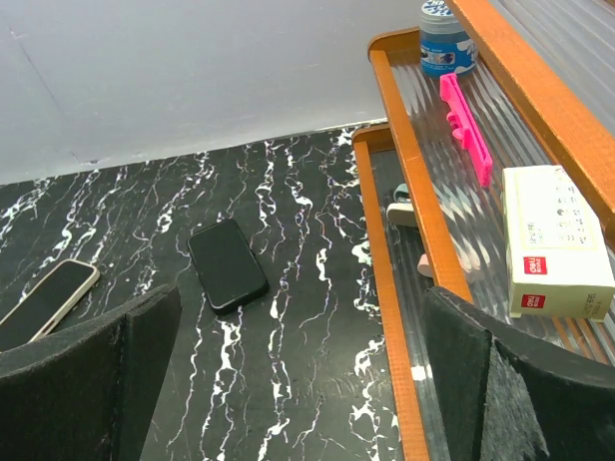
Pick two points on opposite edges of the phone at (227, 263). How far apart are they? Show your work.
Real span ≈ 7.4 cm
Endpoints: (199, 279), (251, 252)
Span in pixels = √((251 − 199)² + (279 − 252)²) = 59 px
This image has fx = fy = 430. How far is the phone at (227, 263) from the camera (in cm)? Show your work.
Depth = focal length × real span ÷ span in pixels = 430 × 7.4 ÷ 59 = 53.9 cm
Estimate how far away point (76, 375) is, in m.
0.086
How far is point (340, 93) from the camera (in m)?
0.729
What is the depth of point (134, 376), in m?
0.112
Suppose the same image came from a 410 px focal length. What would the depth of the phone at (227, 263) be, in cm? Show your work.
Depth = focal length × real span ÷ span in pixels = 410 × 7.4 ÷ 59 = 51.4 cm
